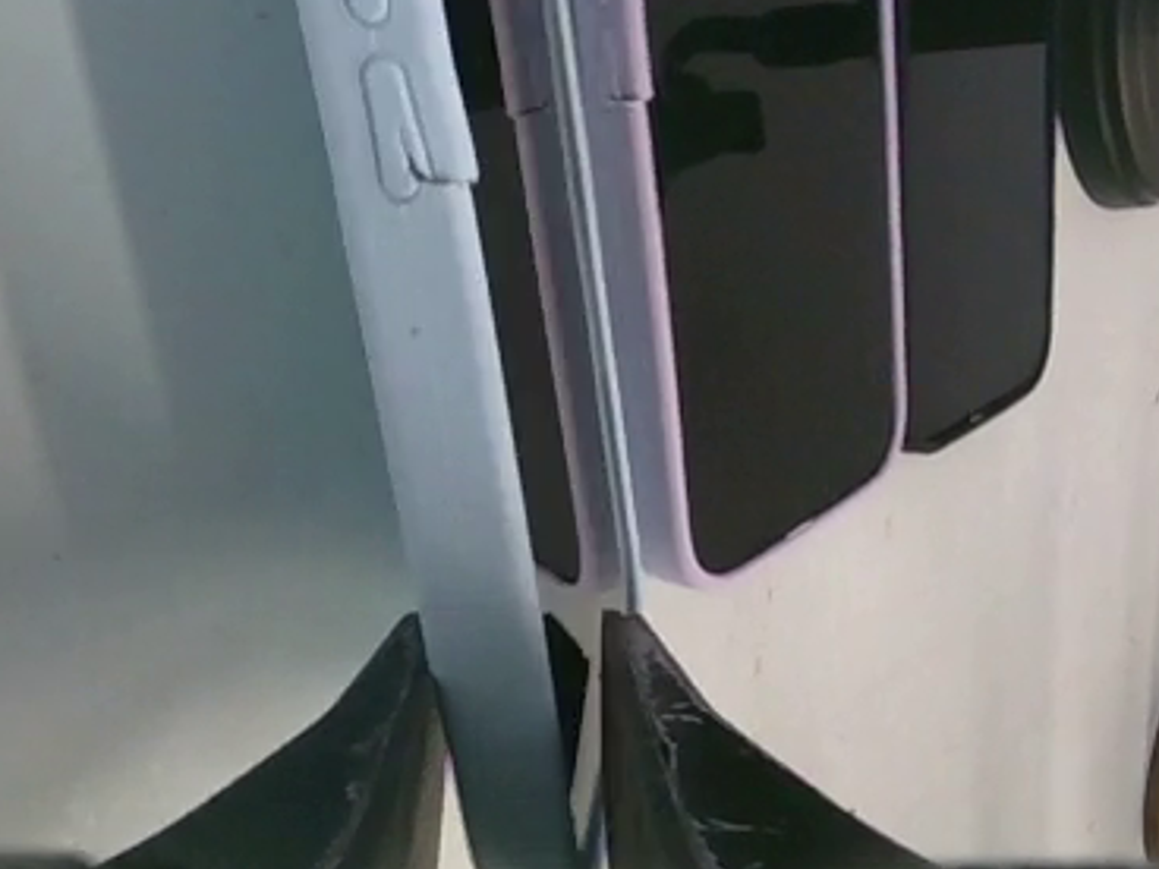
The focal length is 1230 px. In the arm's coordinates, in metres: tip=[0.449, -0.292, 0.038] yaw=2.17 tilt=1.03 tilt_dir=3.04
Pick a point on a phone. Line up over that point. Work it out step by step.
Phone: at (404, 240)
Spot straight below the gripper: (387, 581)
Gap right in the image ≈ -0.031 m
Gap up in the image ≈ 0.044 m
Image right, in the arm's axes = (cos(yaw), sin(yaw)) = (cos(2.17), sin(2.17)) = (-0.564, 0.826)
Image up, in the arm's axes = (-sin(yaw), cos(yaw)) = (-0.826, -0.564)
Move = gap right × image right + gap up × image up = -0.031 × (-0.564, 0.826) + 0.044 × (-0.826, -0.564) = (-0.019, -0.050) m
Goal = tip + move = (0.449, -0.292) + (-0.019, -0.050) = (0.430, -0.342) m
Distance to move = √((-0.019)² + (-0.050)²) = 0.053 m
Lined up before the move (within 0.02 m)? 0.053 ≥ 0.02, so no
